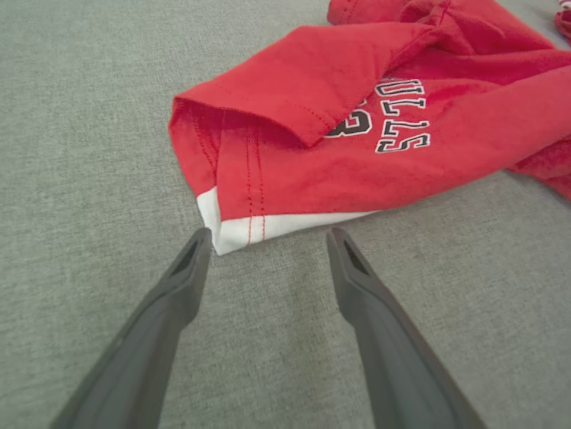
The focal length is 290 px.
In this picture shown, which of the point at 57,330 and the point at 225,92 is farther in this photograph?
the point at 225,92

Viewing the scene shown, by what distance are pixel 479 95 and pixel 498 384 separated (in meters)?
0.126

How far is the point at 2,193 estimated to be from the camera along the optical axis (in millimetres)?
103

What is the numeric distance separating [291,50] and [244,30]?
0.071 meters

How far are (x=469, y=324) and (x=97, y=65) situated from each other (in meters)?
0.215

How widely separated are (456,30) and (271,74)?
3.96 inches

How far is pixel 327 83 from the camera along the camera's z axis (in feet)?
0.432

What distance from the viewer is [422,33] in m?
0.144

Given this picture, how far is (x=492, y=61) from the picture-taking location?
0.504 ft

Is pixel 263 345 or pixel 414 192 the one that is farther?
pixel 414 192

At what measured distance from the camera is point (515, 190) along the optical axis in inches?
6.36

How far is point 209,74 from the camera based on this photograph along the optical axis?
153 millimetres

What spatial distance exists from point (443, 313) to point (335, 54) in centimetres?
12.2

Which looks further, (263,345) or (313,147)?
(313,147)

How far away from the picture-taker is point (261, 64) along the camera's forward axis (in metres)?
0.129

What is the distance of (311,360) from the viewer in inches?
4.13

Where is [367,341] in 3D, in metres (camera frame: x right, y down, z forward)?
(0.020, 0.031, 0.072)

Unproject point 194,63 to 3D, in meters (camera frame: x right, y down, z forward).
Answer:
(-0.051, -0.084, 0.155)

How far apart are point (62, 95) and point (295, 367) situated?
0.159 m

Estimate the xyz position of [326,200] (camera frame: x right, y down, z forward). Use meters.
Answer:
(0.016, -0.006, 0.116)

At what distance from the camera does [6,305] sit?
0.089 meters
